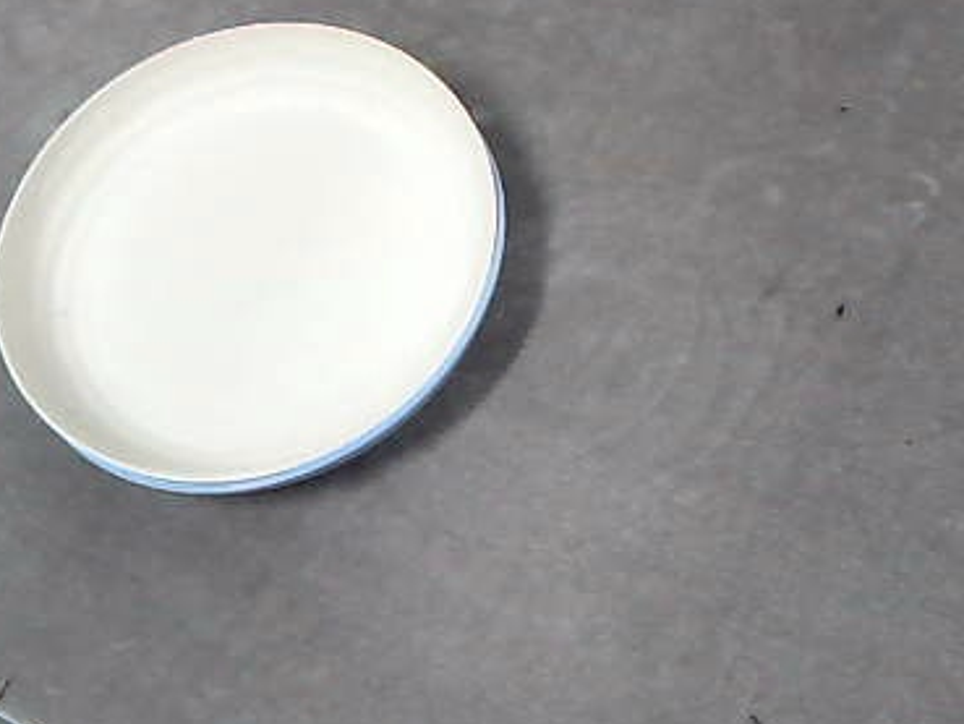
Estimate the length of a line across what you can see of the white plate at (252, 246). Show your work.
Actual size ≈ 19.9 cm
Opposite edges: (67, 437), (431, 73)
Size in the image = sqrt((431 - 67)^2 + (437 - 73)^2) = 515 px
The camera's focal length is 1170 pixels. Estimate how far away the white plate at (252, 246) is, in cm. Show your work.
Depth = focal length * actual size / size in the image = 1170 * 19.9 / 515 = 45.2 cm
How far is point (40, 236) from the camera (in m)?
0.499
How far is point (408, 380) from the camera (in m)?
0.430
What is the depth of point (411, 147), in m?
0.467
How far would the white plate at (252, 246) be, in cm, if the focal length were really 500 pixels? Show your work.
Depth = focal length * actual size / size in the image = 500 * 19.9 / 515 = 19.3 cm
